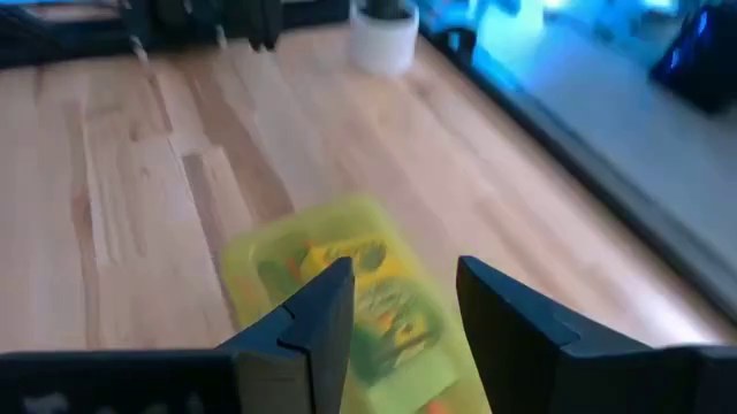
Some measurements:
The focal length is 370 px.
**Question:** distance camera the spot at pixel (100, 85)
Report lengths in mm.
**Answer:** About 461 millimeters

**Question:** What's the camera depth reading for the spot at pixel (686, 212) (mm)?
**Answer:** About 1746 millimeters

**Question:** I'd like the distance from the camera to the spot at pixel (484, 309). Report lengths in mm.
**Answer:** About 84 millimeters

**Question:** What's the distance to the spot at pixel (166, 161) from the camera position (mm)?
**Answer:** About 397 millimeters

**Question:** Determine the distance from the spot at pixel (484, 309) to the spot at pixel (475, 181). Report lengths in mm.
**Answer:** About 363 millimeters

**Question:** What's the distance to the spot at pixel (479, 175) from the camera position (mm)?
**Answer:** About 438 millimeters

